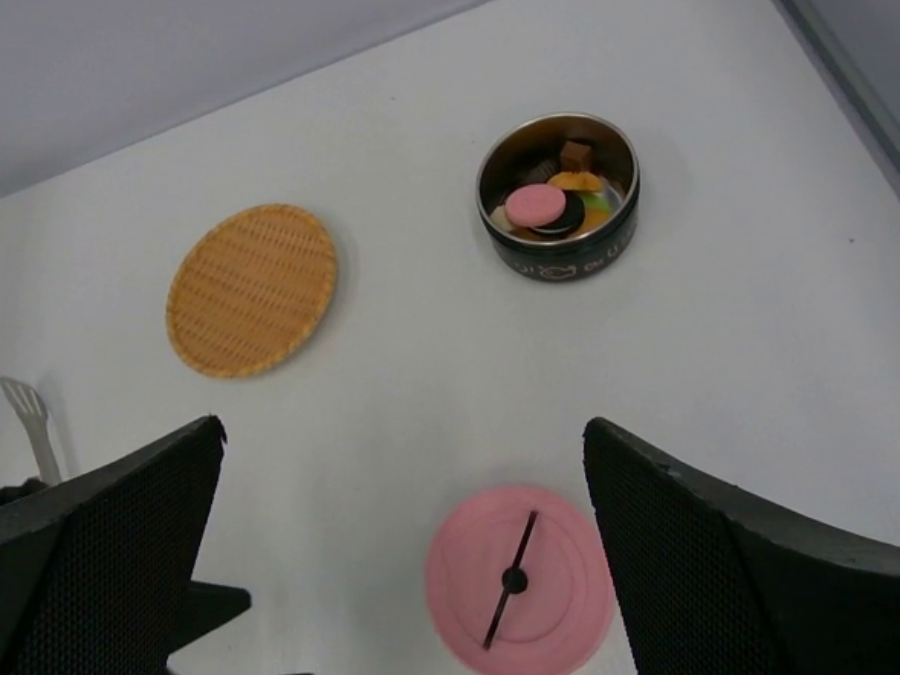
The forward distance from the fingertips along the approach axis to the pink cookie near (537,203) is 11.3 in.
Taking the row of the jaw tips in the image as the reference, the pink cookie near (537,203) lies above it.
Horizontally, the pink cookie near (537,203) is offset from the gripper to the right.
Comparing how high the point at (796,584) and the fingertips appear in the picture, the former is lower.
